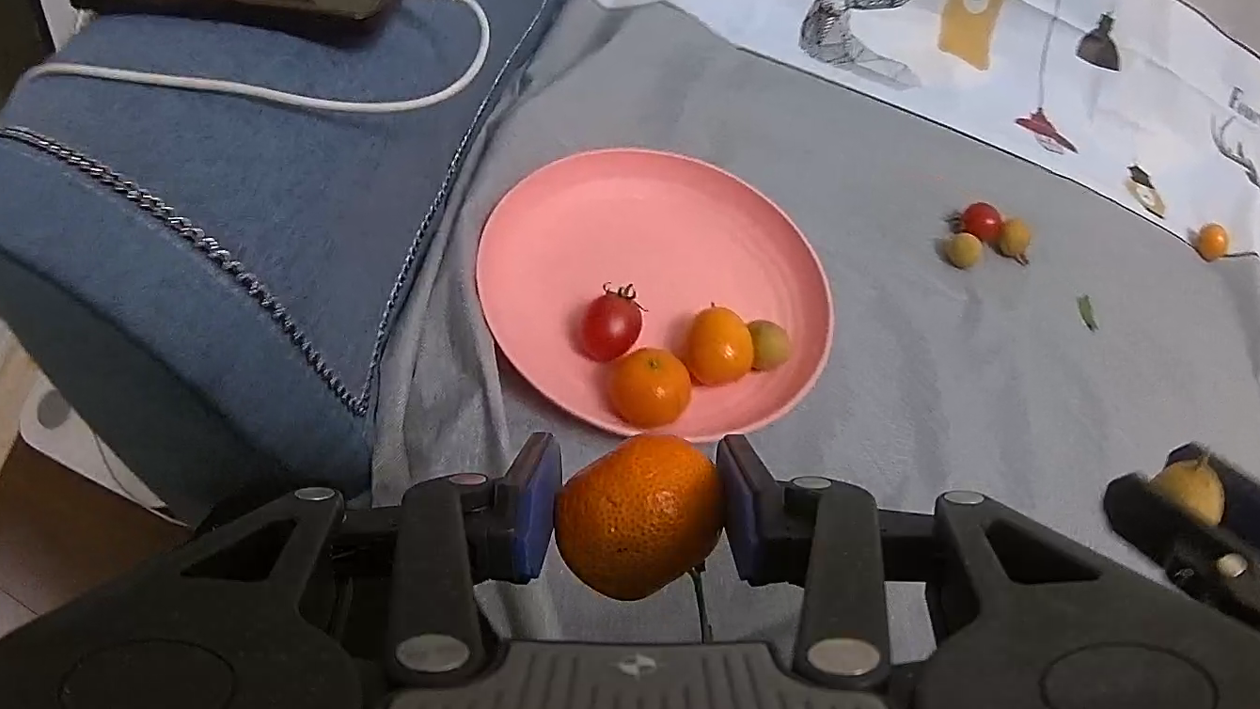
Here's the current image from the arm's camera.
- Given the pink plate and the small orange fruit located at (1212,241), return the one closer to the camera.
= pink plate
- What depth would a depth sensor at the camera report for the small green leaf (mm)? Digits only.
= 477
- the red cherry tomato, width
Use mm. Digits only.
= 31
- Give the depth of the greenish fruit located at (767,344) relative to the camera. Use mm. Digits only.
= 369
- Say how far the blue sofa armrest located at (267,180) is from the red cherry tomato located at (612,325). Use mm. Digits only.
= 186
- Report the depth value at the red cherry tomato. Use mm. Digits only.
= 352
